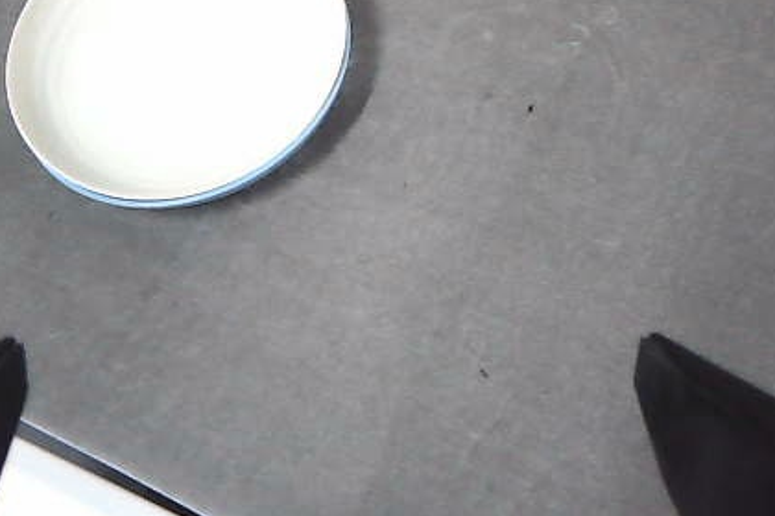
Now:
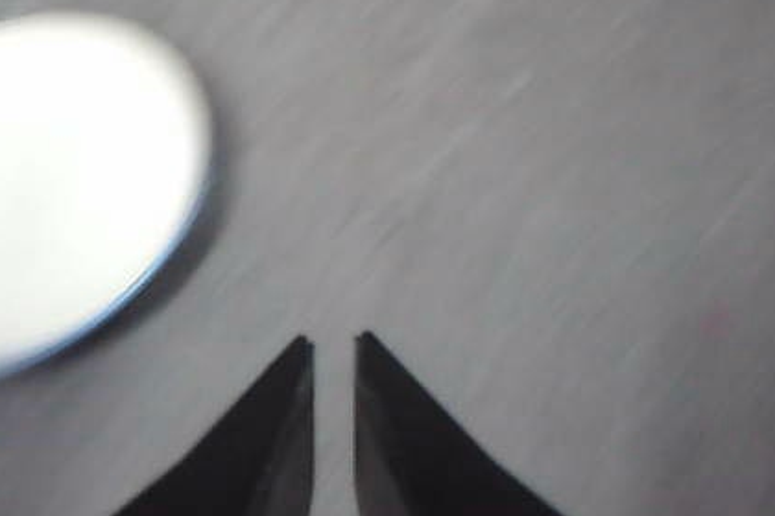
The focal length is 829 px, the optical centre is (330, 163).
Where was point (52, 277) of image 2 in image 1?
[221, 134]
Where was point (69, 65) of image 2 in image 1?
out of view
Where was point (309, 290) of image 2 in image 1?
[452, 154]
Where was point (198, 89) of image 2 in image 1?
out of view
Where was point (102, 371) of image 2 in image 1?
[267, 216]
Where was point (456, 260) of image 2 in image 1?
[593, 132]
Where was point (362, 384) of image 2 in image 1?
on the gripper
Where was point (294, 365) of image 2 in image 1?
on the gripper
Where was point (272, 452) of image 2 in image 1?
on the gripper
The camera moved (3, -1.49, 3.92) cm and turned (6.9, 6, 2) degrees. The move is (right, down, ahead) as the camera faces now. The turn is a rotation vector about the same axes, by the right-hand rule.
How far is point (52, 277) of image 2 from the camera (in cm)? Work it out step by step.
In image 1: (221, 134)
Lens distortion: small
With the camera's turn undone = (221, 134) rotated by (-6.9, -6, -2) degrees = (131, 240)
Shift in x = 131 - 52 = 79 px
Pixels from centre = 131 - 330 = -199 px
Depth = (focal length * move right - pixels from centre * move ahead) / shift = (829 * 3 - (-199) * 3.92) / 79 = (2487 - (-780.08)) / 79 = 3267.08 / 79 = 41.4 cm
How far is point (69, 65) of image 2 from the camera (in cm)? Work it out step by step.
In image 1: out of view, so can't triangulate
Estimated depth ~ 49.3 cm
